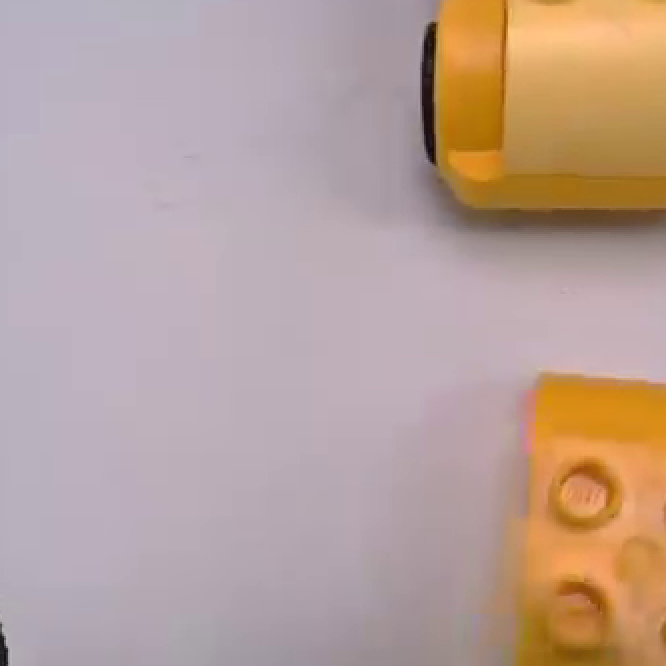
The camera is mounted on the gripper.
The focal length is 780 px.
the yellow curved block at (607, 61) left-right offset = 3.4 cm to the right.
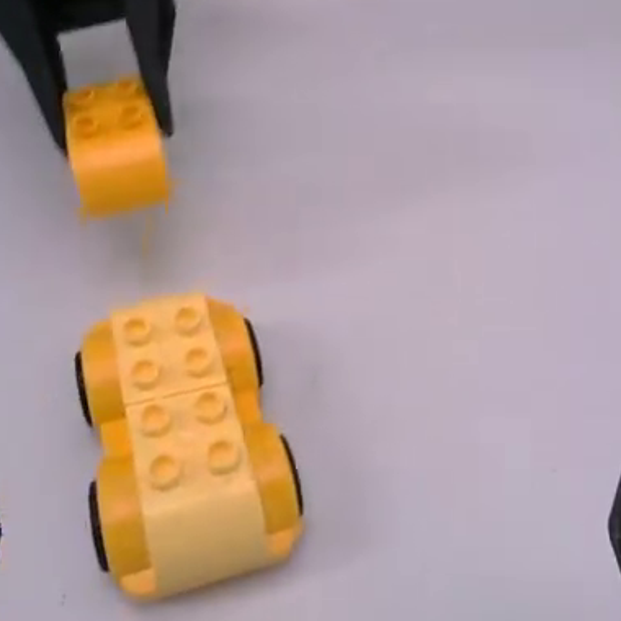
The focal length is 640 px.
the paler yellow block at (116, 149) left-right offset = 6.3 cm to the left.
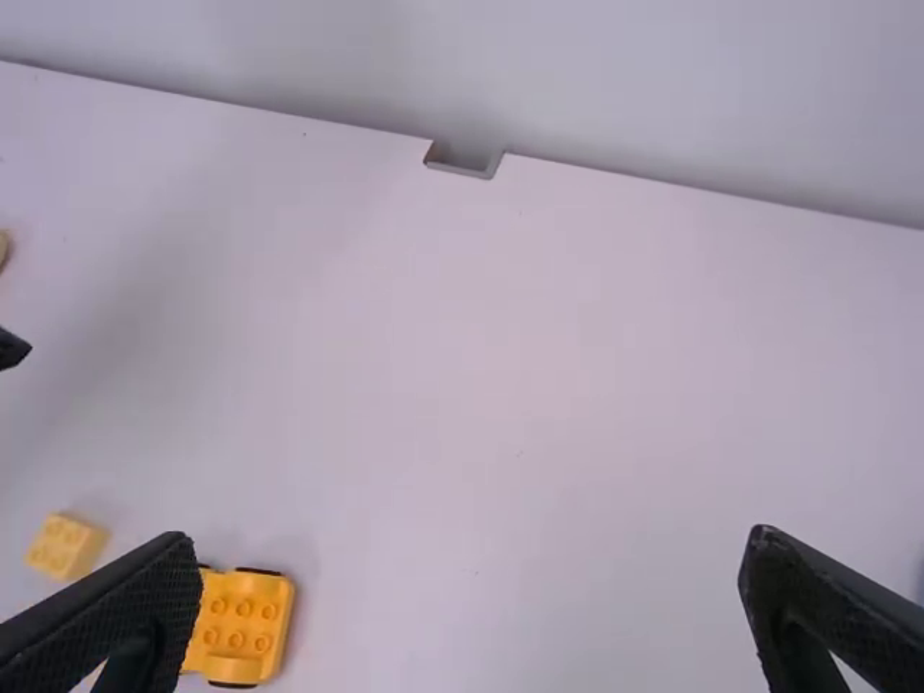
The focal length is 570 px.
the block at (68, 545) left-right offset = 25.3 cm to the left.
